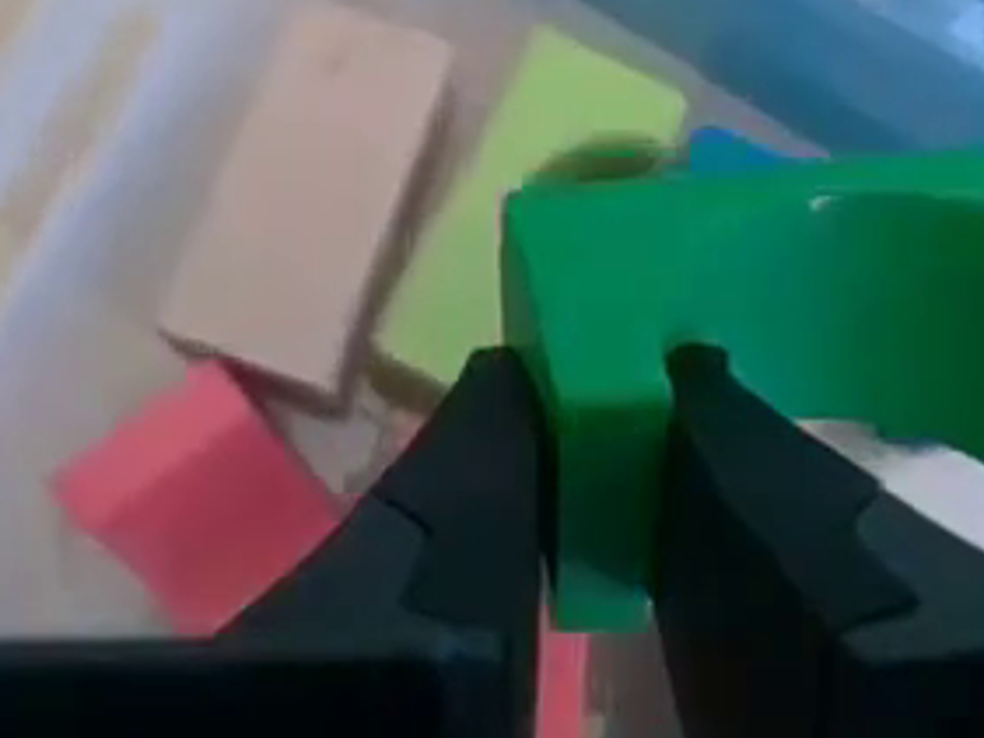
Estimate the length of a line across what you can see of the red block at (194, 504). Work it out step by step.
Physical span ≈ 2.8 cm
Edge pixels: (124, 562), (276, 438)
Span in pixels = √((276 − 124)² + (562 − 438)²) = 196 px
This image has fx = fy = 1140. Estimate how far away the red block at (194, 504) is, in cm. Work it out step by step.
Depth = focal length × physical span / span in pixels = 1140 × 2.8 / 196 = 16.3 cm
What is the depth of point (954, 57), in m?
0.20
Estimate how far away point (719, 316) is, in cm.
10.9
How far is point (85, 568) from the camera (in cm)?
19.0
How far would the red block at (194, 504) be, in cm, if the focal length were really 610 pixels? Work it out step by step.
Depth = focal length × physical span / span in pixels = 610 × 2.8 / 196 = 8.7 cm
